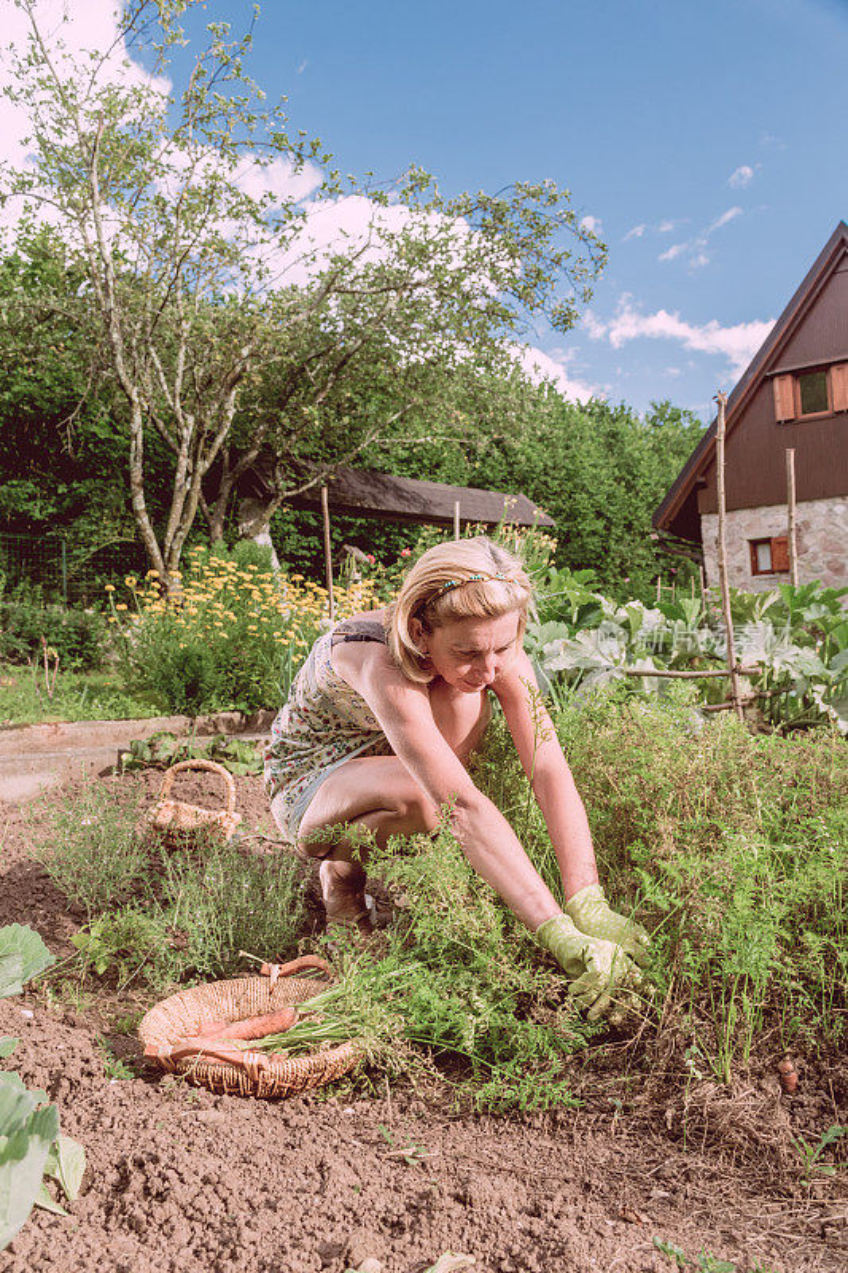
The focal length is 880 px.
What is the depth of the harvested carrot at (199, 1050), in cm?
162.1
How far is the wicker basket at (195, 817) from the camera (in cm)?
294.1
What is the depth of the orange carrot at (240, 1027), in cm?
181.0
